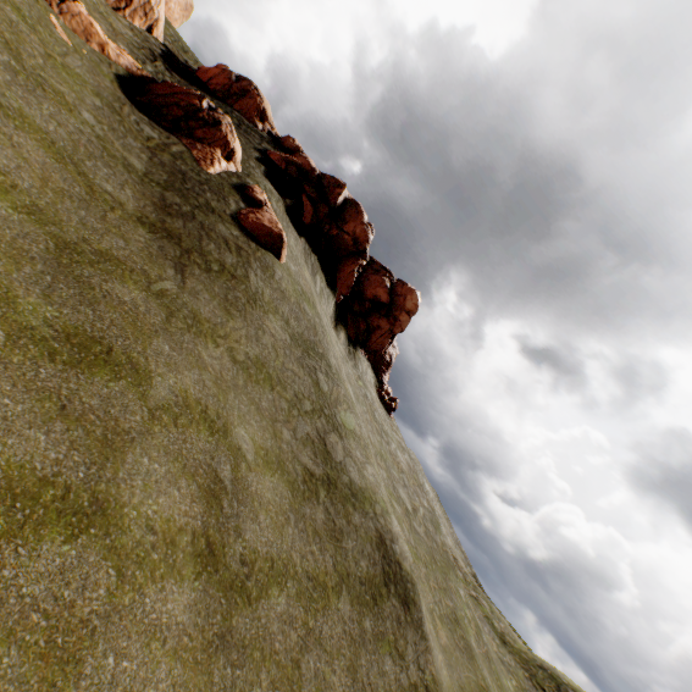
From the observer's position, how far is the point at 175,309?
36.7 feet

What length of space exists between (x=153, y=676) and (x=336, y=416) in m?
12.5

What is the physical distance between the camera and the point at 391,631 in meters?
13.7

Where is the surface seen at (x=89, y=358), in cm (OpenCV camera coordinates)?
(-525, 24, 772)

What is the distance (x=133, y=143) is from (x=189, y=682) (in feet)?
56.7

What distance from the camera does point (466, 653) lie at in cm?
2173

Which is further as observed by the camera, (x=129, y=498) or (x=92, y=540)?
(x=129, y=498)

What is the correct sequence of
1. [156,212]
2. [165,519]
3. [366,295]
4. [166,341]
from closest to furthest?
[165,519], [166,341], [156,212], [366,295]

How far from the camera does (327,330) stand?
2375 cm

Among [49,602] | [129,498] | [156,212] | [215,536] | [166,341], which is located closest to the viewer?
[49,602]

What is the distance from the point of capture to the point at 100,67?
54.4 feet

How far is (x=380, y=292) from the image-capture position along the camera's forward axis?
1448 inches

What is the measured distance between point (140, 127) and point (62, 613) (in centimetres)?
1796

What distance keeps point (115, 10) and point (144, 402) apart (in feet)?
99.6

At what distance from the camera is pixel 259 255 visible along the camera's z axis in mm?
17284

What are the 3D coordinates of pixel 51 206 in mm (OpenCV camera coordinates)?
(-7187, -3392, 9117)

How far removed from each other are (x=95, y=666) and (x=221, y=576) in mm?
3314

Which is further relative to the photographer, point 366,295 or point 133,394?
point 366,295

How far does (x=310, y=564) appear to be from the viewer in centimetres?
1193

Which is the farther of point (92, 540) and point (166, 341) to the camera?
point (166, 341)

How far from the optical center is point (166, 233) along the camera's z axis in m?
12.9

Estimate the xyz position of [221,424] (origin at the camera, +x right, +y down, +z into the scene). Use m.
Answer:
(-3.51, 2.17, 10.78)

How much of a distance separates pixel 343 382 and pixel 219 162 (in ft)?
43.3
